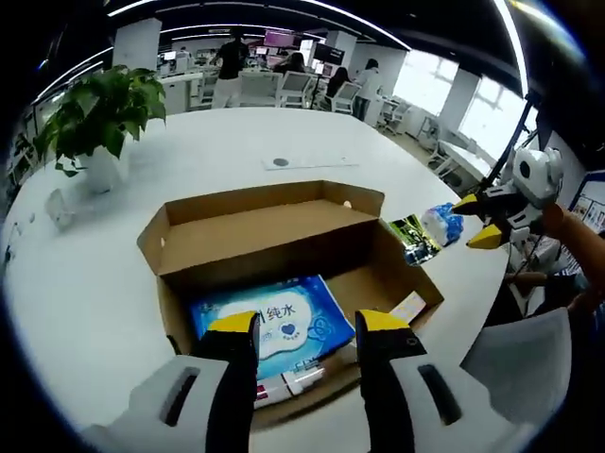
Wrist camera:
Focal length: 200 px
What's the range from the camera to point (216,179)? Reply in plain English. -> Looks like 40.2 cm.
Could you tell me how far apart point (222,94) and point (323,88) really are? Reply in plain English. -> roughly 195.8 cm
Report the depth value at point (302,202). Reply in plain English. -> The depth is 38.4 cm.
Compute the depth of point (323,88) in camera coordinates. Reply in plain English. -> Somewhere near 310.9 cm.
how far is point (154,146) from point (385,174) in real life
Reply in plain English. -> It comes to 75.6 cm.
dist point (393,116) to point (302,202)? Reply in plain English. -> I get 466.0 cm.
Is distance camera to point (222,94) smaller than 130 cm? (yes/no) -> no
